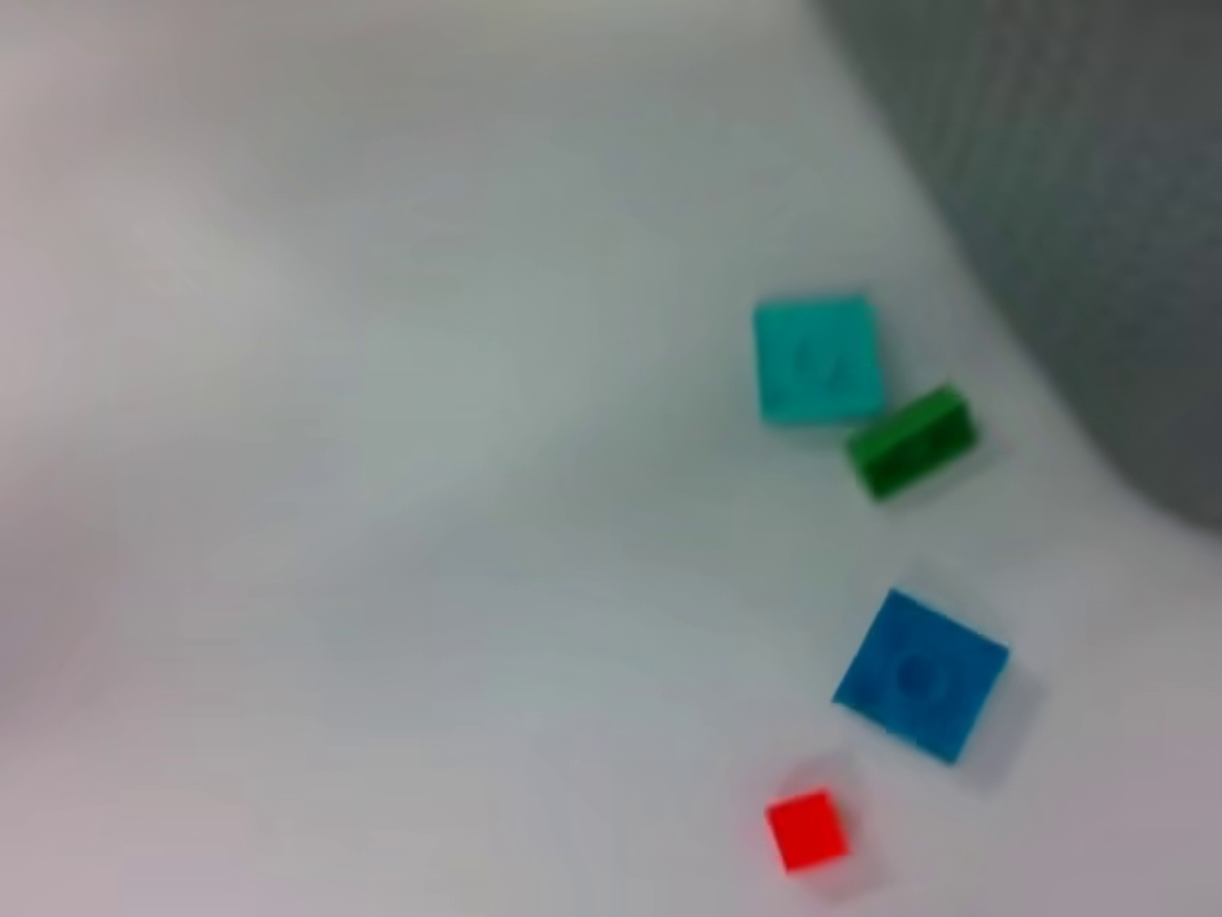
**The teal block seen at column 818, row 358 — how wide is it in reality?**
Looks like 0.032 m.

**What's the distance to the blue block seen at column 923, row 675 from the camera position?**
It's roughly 0.281 m from the lens.

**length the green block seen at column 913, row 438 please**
My estimate is 0.032 m.

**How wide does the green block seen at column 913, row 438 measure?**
Best guess: 0.018 m.

